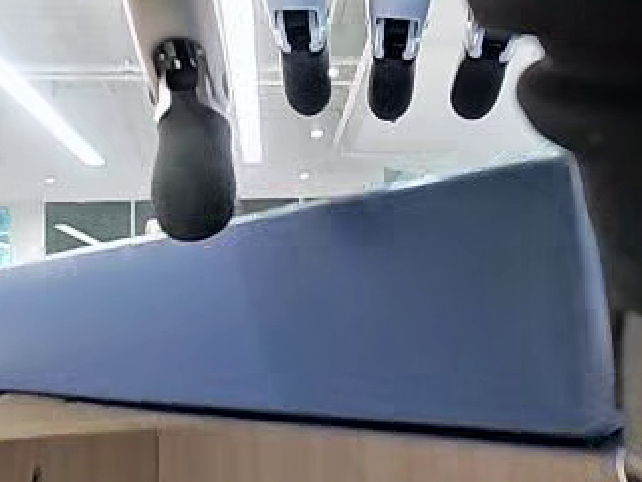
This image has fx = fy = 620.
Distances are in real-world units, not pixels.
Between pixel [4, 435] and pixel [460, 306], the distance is 5.7 inches.
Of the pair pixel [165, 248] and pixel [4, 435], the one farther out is pixel [4, 435].
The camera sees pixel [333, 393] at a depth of 4.8 inches.
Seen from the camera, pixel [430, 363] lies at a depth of 4.3 inches.
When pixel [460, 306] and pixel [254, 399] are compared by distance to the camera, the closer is pixel [460, 306].
